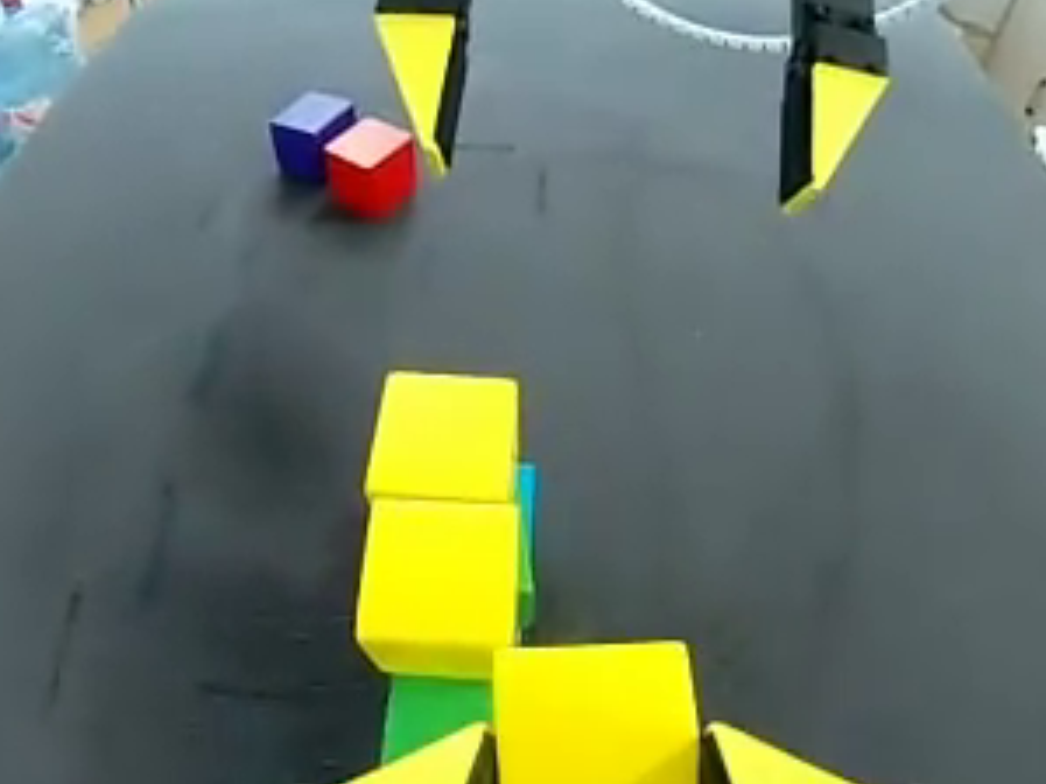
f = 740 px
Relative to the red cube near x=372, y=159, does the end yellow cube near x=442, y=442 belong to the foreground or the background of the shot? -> The foreground.
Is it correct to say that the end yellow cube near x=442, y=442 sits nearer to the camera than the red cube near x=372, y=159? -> Yes.
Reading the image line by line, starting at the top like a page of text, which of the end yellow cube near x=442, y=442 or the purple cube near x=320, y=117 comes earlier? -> The purple cube.
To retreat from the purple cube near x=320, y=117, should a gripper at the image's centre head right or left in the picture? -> Right.
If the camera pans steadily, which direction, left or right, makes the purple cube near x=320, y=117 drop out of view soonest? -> Right.
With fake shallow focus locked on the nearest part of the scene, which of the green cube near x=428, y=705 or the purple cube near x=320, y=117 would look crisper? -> The green cube.
